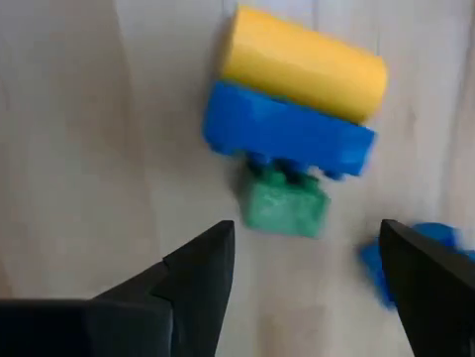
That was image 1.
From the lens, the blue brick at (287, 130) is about 4.8 inches away.
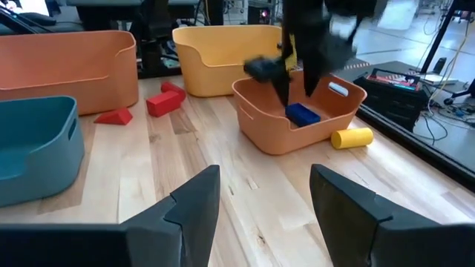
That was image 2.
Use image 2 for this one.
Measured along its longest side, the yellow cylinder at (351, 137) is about 2.8 inches.
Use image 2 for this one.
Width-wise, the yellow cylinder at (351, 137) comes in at 1.2 inches.
